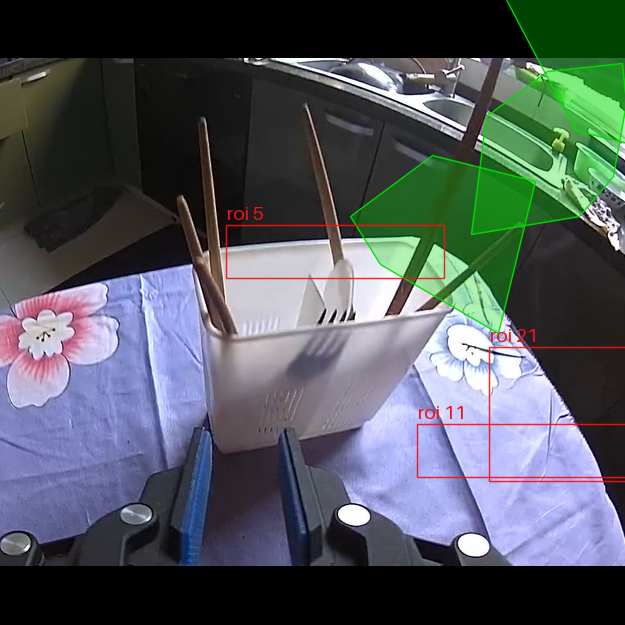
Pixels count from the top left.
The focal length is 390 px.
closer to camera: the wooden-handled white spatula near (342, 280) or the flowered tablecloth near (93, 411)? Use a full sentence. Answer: Between the wooden-handled white spatula near (342, 280) and the flowered tablecloth near (93, 411), the one that comes first in depth is the wooden-handled white spatula.
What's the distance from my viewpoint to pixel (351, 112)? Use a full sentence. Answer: Relative to the camera, pixel (351, 112) sits at a depth of 84.8 centimeters.
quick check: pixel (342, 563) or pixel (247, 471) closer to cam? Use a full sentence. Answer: Between pixel (342, 563) and pixel (247, 471), the one more in the foreground is pixel (342, 563).
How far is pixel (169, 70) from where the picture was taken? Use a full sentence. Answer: Pixel (169, 70) is at a depth of 109.7 centimeters.
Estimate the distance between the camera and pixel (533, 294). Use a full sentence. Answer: The depth at pixel (533, 294) is 79.4 centimeters.
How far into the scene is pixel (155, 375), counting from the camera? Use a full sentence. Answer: Along the camera's viewing axis, pixel (155, 375) is 33.2 centimeters out.
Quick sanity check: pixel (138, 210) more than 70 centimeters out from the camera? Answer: yes
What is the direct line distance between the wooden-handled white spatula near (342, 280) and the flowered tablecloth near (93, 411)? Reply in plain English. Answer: Straight-line distance, the wooden-handled white spatula near (342, 280) to the flowered tablecloth near (93, 411): 24.3 centimeters.
